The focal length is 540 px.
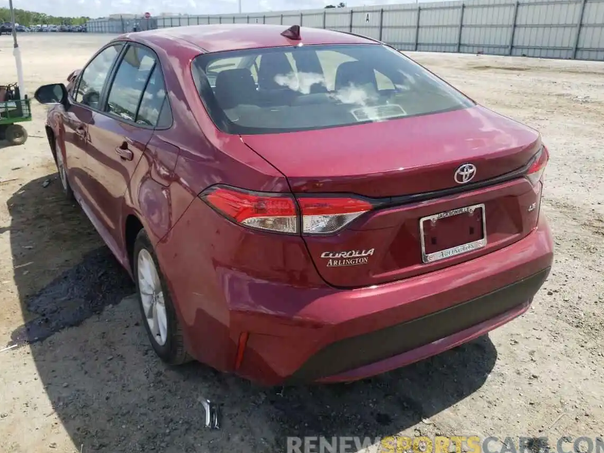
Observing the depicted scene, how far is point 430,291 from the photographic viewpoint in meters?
2.17

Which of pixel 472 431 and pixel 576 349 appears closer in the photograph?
pixel 472 431

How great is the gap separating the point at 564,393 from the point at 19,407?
8.89ft

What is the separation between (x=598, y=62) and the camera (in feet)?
73.0

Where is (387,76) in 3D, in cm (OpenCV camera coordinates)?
(48, -84, 303)

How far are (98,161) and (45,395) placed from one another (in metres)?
1.52

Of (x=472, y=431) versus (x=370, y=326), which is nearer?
(x=370, y=326)

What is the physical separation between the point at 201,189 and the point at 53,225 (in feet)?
10.9

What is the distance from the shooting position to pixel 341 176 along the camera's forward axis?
6.45ft

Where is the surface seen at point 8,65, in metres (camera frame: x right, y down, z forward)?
(-10.69, -5.86, 19.42)

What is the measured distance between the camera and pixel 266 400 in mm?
2670

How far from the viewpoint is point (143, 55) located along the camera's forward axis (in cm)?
317

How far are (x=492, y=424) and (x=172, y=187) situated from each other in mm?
1834

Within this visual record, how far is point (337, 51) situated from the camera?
312cm

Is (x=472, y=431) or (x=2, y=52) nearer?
(x=472, y=431)

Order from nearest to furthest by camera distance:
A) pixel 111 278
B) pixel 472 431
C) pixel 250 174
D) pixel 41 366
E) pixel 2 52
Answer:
1. pixel 250 174
2. pixel 472 431
3. pixel 41 366
4. pixel 111 278
5. pixel 2 52

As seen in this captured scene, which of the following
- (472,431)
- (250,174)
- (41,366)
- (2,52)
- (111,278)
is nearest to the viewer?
(250,174)

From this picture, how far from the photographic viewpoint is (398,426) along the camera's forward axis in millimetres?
2509

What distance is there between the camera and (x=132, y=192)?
2.87 m

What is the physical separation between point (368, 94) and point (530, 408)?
174 centimetres

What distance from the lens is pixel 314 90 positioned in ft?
8.82

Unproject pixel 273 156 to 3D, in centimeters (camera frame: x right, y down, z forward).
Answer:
(-11, -27, 207)

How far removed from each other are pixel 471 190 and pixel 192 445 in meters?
1.64
